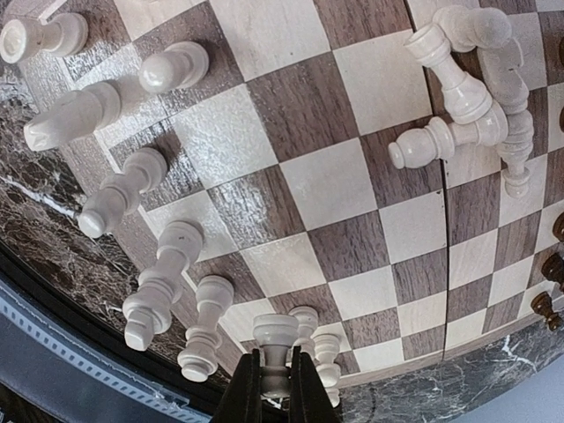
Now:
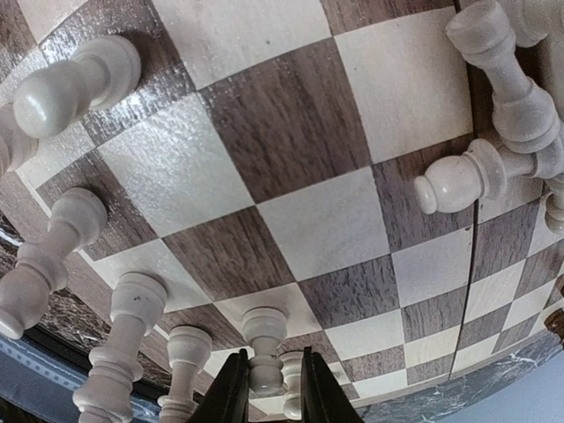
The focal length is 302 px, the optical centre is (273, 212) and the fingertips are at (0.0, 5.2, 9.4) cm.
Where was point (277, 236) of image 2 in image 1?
[293, 189]
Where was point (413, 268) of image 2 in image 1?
[398, 225]
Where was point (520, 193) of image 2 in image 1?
[480, 165]
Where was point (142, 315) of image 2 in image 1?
[184, 250]
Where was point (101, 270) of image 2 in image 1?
[151, 220]
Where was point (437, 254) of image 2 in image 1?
[416, 213]
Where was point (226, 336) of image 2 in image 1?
[246, 286]
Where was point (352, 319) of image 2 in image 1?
[351, 273]
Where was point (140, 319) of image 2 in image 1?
[182, 253]
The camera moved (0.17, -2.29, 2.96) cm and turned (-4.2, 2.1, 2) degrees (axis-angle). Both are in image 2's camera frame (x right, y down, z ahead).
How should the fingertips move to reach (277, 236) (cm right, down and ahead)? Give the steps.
Same point in image 1: (293, 189)
Lens distortion: small
Without the rotation = (293, 189) rotated by (4.2, -2.1, -2) degrees = (281, 166)
Disparity in y = 166 - 236 = -70 px
Pixels from centre = 166 - 212 = -46 px
Depth = (focal length * move down - pixels from centre * move ahead) / disparity = (302 * (-2.29) - (-46) * 2.96) / (-70) = (-691.58 - (-136.16)) / (-70) = -555.42 / (-70) = 7.9 cm
Right of the camera = (x - centre x) * depth / focal length = (277 - 273) * 7.9 / 302 = 0.1 cm
Down from the camera = (y - centre y) * depth / focal length = (236 - 212) * 7.9 / 302 = 0.6 cm
From the fingertips = (right, down, depth) - fingertips = (0.1, 0.6, 7.9) - (0.0, 5.2, 9.4) = (0.1, -4.6, -1.5) cm
Between the fingers? no
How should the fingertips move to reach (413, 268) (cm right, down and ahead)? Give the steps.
Same point in image 1: (398, 225)
Lens distortion: large, but it has little effect on this depth
Without the rotation = (398, 225) rotated by (4.2, -2.1, -2) degrees = (385, 199)
Disparity in y = 199 - 268 = -69 px
Pixels from centre = 199 - 212 = -13 px
Depth = (focal length * move down - pixels from centre * move ahead) / disparity = (302 * (-2.29) - (-13) * 2.96) / (-69) = (-691.58 - (-38.48)) / (-69) = -653.1 / (-69) = 9.5 cm
Right of the camera ~ 4.8 cm
Down from the camera ~ 1.9 cm
From the fingertips = (right, down, depth) - fingertips = (4.8, 1.9, 9.5) - (0.0, 5.2, 9.4) = (4.8, -3.3, 0.1) cm
Between the fingers? no
